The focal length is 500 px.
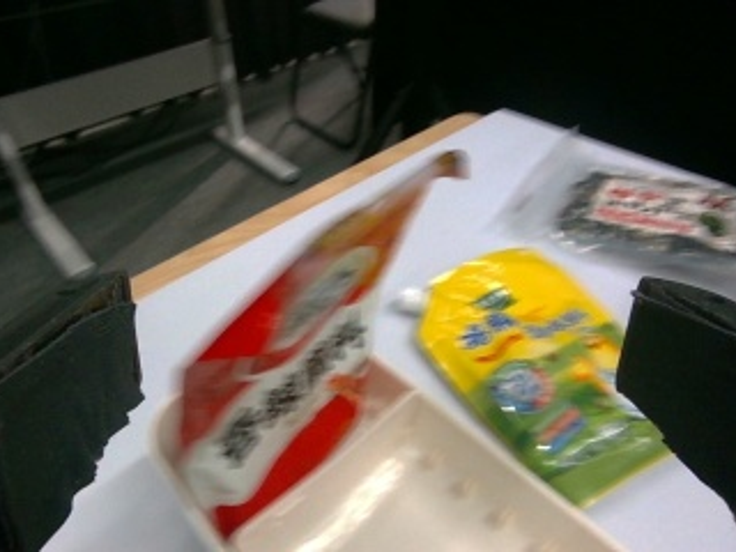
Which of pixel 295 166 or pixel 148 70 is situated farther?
pixel 295 166

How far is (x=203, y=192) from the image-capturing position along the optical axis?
1.669 m

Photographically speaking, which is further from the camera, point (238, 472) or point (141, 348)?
point (141, 348)

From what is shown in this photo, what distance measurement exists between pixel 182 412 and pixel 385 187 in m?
0.425

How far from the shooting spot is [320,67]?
2482mm

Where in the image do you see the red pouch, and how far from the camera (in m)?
(304,346), 0.238 m

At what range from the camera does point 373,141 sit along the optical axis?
1.642 m

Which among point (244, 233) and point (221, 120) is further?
point (221, 120)

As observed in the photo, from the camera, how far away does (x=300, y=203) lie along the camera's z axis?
561 millimetres

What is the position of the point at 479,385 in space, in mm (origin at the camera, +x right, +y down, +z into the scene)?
(76, 75, 351)

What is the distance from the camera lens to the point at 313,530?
28.3 cm

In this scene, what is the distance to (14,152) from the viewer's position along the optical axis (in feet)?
4.436

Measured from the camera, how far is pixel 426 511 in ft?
0.969

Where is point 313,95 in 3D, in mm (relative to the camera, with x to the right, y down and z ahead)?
(-247, -815, 2237)

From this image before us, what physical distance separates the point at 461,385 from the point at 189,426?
220 mm

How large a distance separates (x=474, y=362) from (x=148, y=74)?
1.591 m

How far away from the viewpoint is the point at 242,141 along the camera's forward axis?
6.050ft

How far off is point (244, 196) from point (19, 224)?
0.727m
